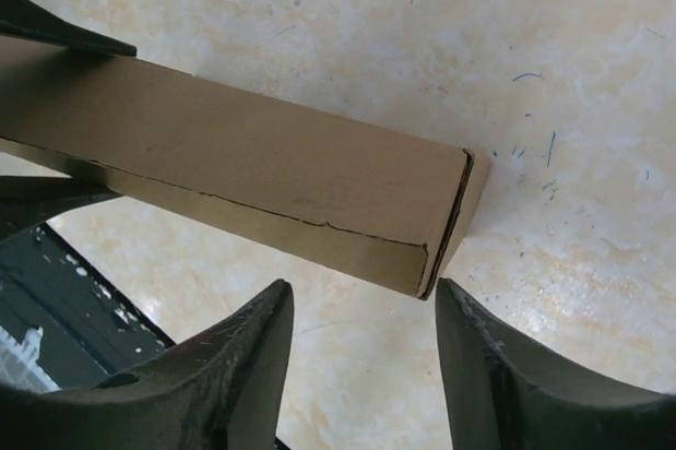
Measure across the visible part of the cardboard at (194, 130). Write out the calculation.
True size ≈ 5.6 cm
Edge pixels: (172, 211), (208, 81)
Size in pixels = √((208 − 172)² + (211 − 81)²) = 135 px
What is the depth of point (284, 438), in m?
0.413
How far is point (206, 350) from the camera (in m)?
0.089
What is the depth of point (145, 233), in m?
0.430
